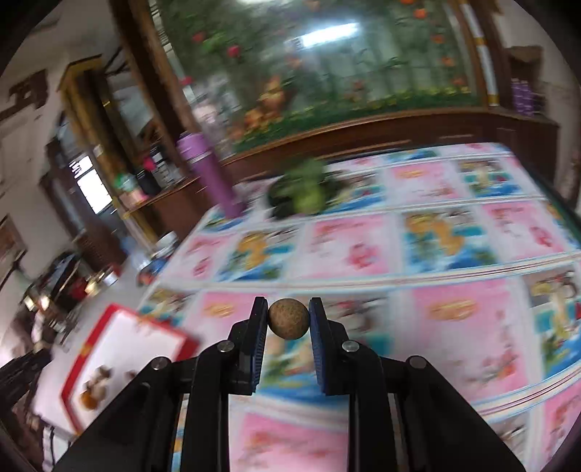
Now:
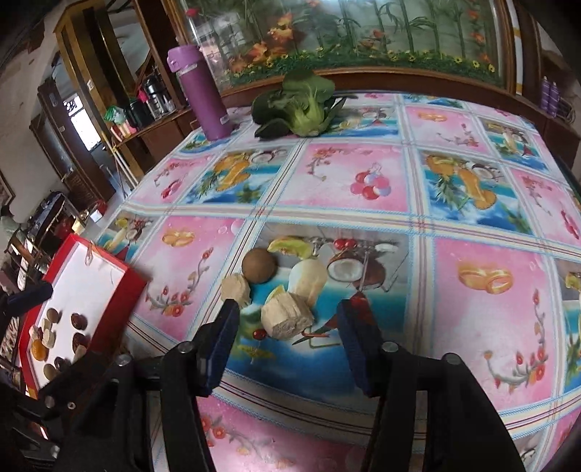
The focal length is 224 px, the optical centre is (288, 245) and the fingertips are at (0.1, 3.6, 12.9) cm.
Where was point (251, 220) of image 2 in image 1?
[275, 293]
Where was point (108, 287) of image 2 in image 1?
[160, 349]
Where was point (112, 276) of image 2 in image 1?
[165, 341]
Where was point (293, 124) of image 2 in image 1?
[297, 206]
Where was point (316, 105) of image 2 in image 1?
[314, 188]
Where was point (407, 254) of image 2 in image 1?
[391, 305]
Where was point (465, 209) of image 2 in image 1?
[437, 260]
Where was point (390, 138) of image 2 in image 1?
[377, 206]
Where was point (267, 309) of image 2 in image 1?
[300, 354]
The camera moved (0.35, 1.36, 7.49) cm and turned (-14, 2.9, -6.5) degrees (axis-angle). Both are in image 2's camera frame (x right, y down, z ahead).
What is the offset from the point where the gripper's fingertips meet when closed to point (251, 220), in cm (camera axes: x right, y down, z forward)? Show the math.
Same point in image 1: (275, 293)
Lens distortion: too large to triangulate
Estimated depth ≈ 20.8 cm
Right of the camera = (x - centre x) × depth / focal length = (251 - 288) × 20.8 / 224 = -3.4 cm
Down from the camera = (y - centre y) × depth / focal length = (220 - 245) × 20.8 / 224 = -2.3 cm
Offset = (right, down, depth) - fingertips = (-3.4, -2.3, 20.8) - (0.1, 3.6, 12.9) = (-3.5, -5.9, 7.9) cm
Between the fingers? no
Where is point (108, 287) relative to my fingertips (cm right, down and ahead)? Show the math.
Same point in image 1: (160, 349)
Lens distortion: too large to triangulate
Estimated depth ≈ 19.8 cm
Right of the camera ≈ -21.2 cm
Down from the camera ≈ 5.0 cm
Offset = (right, down, depth) - fingertips = (-21.2, 5.0, 19.8) - (0.1, 3.6, 12.9) = (-21.3, 1.4, 6.9) cm
Between the fingers? no
